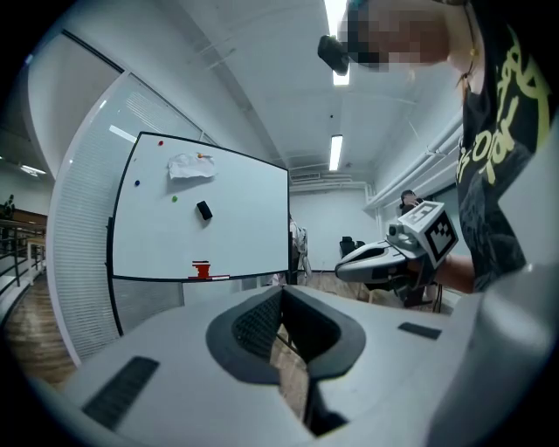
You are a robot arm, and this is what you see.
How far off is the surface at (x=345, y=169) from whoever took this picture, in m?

3.44

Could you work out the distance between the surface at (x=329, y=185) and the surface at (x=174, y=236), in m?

3.74

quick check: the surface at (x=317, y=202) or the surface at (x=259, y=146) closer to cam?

surface at (x=259, y=146)

